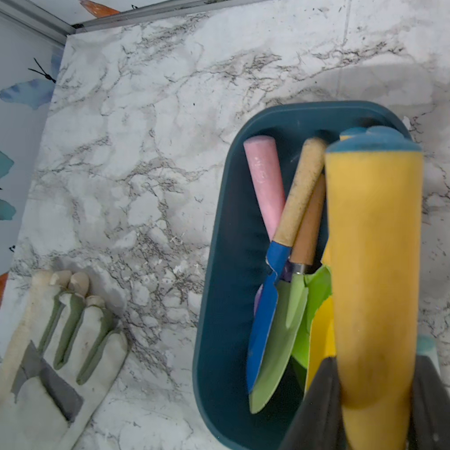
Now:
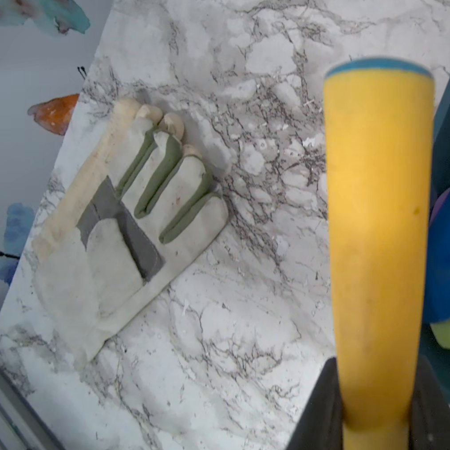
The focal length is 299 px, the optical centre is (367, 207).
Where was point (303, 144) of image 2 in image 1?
[174, 272]
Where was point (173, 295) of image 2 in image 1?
[96, 427]
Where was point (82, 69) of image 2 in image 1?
[13, 248]
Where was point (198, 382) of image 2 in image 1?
out of view
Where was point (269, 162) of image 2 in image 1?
[152, 292]
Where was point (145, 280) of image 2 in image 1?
[69, 422]
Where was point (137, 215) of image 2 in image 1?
[56, 367]
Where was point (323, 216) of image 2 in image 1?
[195, 325]
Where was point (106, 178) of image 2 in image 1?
[30, 342]
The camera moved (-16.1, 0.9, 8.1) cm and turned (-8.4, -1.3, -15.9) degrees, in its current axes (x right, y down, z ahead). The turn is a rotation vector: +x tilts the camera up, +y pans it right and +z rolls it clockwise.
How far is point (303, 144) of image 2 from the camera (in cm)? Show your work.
In image 1: (174, 272)
Lens distortion: small
Without the rotation = (174, 272) rotated by (8.4, 1.3, 15.9) degrees = (181, 174)
Parallax in x = 181 - 303 = -122 px
Pixels from centre = 181 - 367 = -186 px
Depth = (focal length * move right - pixels from centre * move ahead) / parallax = (299 * (-16.1) - (-186) * 8.1) / (-122) = (-4813.9 - (-1506.6)) / (-122) = -3307.3 / (-122) = 27.1 cm
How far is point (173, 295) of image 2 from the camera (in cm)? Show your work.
In image 1: (96, 427)
Lens distortion: small, but non-square pixels can throw off triangulation
Estimated depth: about 30.0 cm
